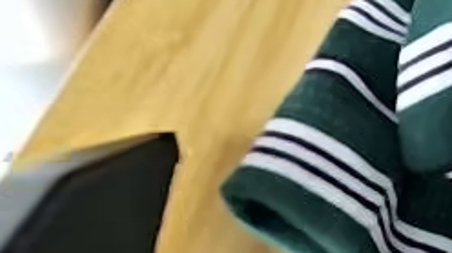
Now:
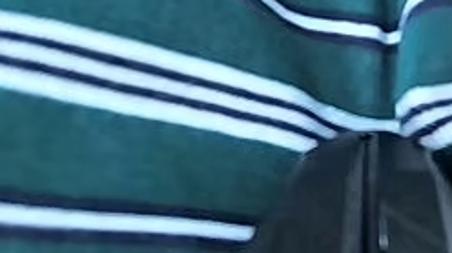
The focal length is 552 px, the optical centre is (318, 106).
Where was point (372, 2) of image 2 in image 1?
out of view
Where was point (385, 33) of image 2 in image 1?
out of view
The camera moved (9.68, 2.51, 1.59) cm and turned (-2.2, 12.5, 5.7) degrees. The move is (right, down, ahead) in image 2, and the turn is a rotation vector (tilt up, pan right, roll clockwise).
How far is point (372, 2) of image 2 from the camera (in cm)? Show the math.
Match in image 1: out of view, so can't triangulate
Depth ≈ 10.9 cm
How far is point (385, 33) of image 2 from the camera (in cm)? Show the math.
Match in image 1: out of view, so can't triangulate
Depth ≈ 10.7 cm
